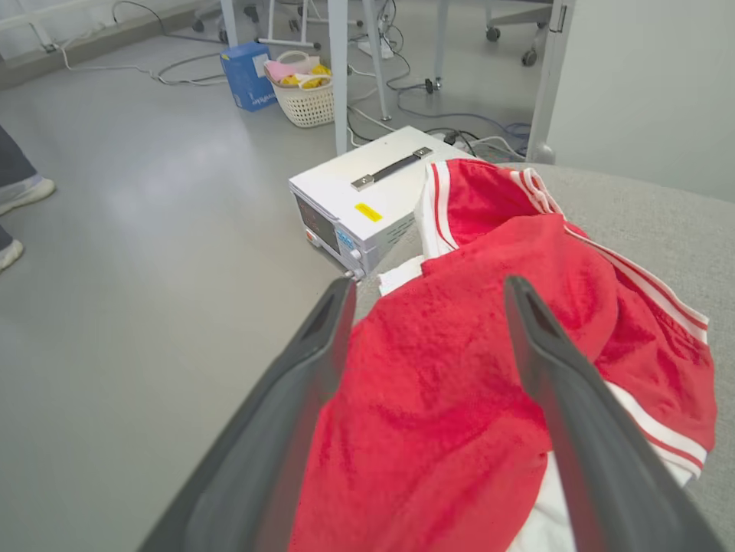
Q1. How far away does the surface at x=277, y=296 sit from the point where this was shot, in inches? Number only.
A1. 31.9

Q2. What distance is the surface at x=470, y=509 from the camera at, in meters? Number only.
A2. 0.175

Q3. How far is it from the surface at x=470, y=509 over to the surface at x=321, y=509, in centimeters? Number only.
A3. 7.9

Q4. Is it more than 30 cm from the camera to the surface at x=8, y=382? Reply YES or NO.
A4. YES.

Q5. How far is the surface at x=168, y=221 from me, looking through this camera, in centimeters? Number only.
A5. 104.1

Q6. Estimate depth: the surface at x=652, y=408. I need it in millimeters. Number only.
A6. 186

